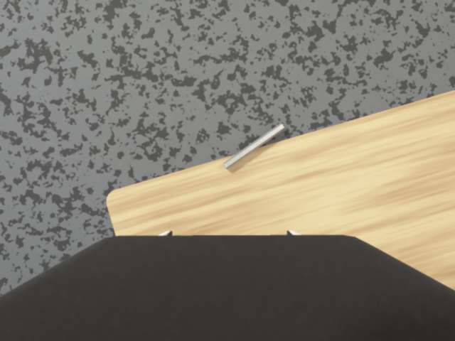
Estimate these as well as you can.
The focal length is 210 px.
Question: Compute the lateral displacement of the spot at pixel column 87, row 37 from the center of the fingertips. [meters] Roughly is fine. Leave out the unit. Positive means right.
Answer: -0.11

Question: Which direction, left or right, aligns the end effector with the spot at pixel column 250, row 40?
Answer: right

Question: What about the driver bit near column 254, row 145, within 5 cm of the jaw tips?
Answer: no

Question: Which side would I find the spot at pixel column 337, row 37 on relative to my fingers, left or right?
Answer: right

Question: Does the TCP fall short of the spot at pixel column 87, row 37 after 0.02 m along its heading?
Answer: no

